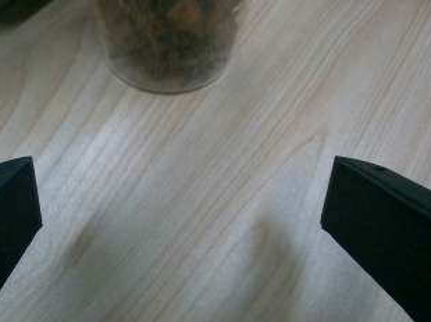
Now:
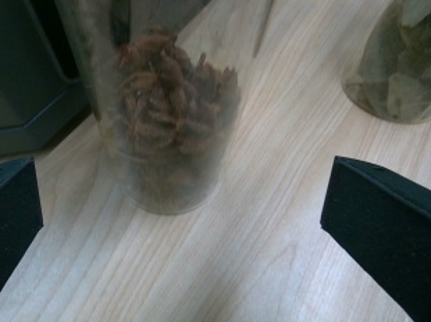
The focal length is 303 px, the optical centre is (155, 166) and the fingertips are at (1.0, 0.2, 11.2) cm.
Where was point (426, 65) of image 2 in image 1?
out of view
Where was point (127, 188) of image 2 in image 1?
[116, 64]
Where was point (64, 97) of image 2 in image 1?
out of view
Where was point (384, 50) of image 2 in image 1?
out of view
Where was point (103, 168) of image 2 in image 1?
[87, 43]
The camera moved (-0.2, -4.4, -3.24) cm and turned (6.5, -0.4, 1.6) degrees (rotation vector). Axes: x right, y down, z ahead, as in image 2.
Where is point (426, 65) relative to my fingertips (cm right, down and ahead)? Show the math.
Match in image 1: out of view, so can't triangulate
Depth by eye ≈ 16.1 cm
Right of the camera = (x - centre x) * depth / focal length = (426 - 155) * 16.1 / 303 = 14.4 cm
Down from the camera = (y - centre y) * depth / focal length = (65 - 166) * 16.1 / 303 = -5.4 cm
From the fingertips = (right, down, depth) - fingertips = (14.4, -5.4, 16.1) - (1.0, 0.2, 11.2) = (13.4, -5.6, 4.9) cm
Between the fingers? no
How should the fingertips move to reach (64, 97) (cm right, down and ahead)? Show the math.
Match in image 1: out of view, so can't triangulate
Depth by eye ≈ 16.9 cm
Right of the camera = (x - centre x) * depth / focal length = (64 - 155) * 16.9 / 303 = -5.1 cm
Down from the camera = (y - centre y) * depth / focal length = (97 - 166) * 16.9 / 303 = -3.8 cm
From the fingertips = (right, down, depth) - fingertips = (-5.1, -3.8, 16.9) - (1.0, 0.2, 11.2) = (-6.1, -4.0, 5.7) cm
Between the fingers? no
